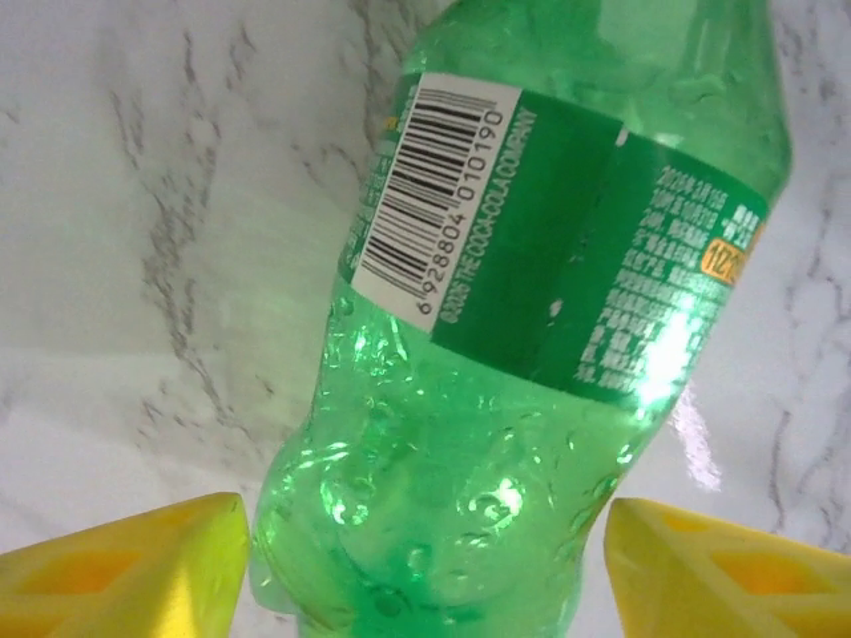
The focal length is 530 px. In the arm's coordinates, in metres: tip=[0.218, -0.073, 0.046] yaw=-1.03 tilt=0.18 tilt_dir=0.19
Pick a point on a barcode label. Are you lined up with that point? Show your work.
Barcode label: pixel (532, 266)
Where the gripper would land: (428, 525)
Error right in the picture ≈ 0.014 m
Error up in the picture ≈ 0.048 m
Picture right, in the arm's axes = (cos(yaw), sin(yaw)) = (cos(-1.03), sin(-1.03)) = (0.515, -0.857)
Picture up, in the arm's axes = (-sin(yaw), cos(yaw)) = (0.857, 0.515)
Move = error right · picture right + error up · picture up = 0.014 · (0.515, -0.857) + 0.048 · (0.857, 0.515) = (0.048, 0.013) m
Goal = tip + move = (0.218, -0.073) + (0.048, 0.013) = (0.266, -0.060) m
Distance to move = √(0.048² + 0.013²) = 0.050 m
Lined up (within 0.02 m)? 0.050 ≥ 0.02, so no
